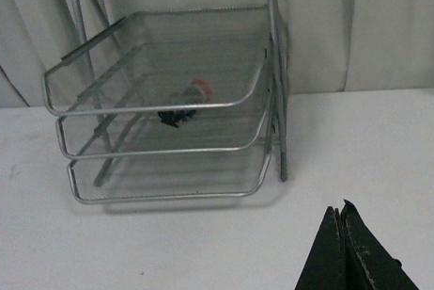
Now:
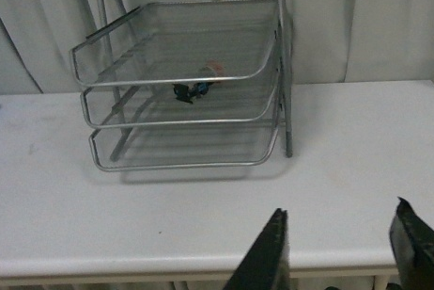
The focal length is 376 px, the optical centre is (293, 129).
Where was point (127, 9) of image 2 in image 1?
[110, 21]
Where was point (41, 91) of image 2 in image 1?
[27, 105]
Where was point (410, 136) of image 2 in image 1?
[414, 154]
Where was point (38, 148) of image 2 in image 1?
[20, 171]
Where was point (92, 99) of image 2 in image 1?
[70, 124]
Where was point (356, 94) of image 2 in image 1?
[356, 105]
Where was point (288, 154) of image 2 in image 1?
[283, 178]
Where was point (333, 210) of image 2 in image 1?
hidden
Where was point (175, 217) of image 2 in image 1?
[159, 254]
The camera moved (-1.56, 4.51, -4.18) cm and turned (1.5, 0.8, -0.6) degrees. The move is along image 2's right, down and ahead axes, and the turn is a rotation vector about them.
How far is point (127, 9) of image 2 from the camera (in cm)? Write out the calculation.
Same point in image 1: (110, 21)
Lens distortion: small
With the camera's turn undone = (110, 21) rotated by (-1.5, -0.8, 0.6) degrees = (106, 29)
Shift in x = 106 - 127 = -21 px
Pixels from centre = 106 - 293 = -187 px
Depth = (focal length * move right - pixels from centre * move ahead) / shift = (376 * (-1.56) - (-187) * (-4.18)) / (-21) = (-586.56 - 781.66) / (-21) = -1368.22 / (-21) = 65.2 cm
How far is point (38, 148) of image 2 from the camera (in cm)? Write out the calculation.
Same point in image 1: (20, 171)
Lens distortion: small
With the camera's turn undone = (20, 171) rotated by (-1.5, -0.8, 0.6) degrees = (11, 179)
Shift in y = 179 - 148 = 31 px
Pixels from centre = 179 - 129 = 50 px
Depth = (focal length * move down - pixels from centre * move ahead) / shift = (376 * 4.51 - 50 * (-4.18)) / 31 = (1695.76 - (-209)) / 31 = 1904.76 / 31 = 61.4 cm
